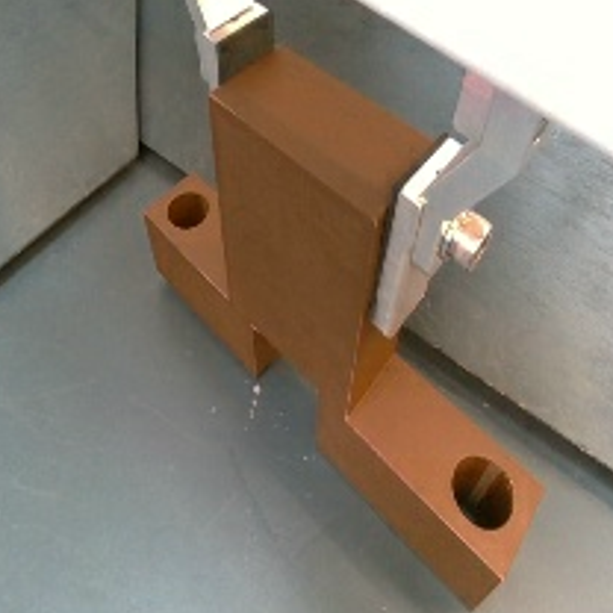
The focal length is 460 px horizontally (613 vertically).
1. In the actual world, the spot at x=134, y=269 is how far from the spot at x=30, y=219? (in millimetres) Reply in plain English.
roughly 59 mm
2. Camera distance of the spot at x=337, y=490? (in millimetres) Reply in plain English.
The depth is 182 mm.
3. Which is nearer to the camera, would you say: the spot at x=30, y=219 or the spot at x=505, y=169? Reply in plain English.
The spot at x=505, y=169 is closer.
